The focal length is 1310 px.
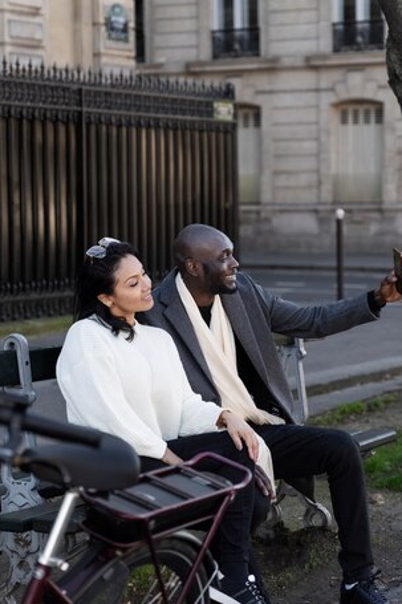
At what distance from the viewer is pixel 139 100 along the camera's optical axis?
48.1 feet

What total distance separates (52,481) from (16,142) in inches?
404

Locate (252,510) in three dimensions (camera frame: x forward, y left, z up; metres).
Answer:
(4.52, -0.18, -0.72)

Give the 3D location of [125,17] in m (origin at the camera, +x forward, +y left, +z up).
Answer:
(18.31, 1.06, 3.99)

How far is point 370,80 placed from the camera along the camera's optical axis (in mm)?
27269

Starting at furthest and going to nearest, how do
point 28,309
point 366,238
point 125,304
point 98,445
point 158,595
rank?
point 366,238 > point 28,309 > point 125,304 > point 158,595 > point 98,445

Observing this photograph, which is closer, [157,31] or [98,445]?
[98,445]

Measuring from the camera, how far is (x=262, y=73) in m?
28.4

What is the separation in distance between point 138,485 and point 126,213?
11163mm

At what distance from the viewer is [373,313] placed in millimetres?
5167

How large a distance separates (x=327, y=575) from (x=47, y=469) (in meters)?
2.46

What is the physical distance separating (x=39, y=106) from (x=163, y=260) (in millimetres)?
2670

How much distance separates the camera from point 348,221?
91.1 ft

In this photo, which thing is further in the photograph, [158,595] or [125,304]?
[125,304]

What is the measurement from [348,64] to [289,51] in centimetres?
148

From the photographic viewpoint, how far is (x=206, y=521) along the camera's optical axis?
3743 mm

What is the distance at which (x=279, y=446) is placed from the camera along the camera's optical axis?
4.88 meters

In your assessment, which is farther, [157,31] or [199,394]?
[157,31]

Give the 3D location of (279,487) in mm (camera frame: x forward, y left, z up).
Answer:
(5675, -340, -805)

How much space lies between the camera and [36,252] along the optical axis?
44.2 feet

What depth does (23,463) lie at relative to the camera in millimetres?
3077

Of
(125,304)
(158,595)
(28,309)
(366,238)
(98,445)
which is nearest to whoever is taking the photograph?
(98,445)

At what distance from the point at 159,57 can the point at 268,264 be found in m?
6.97
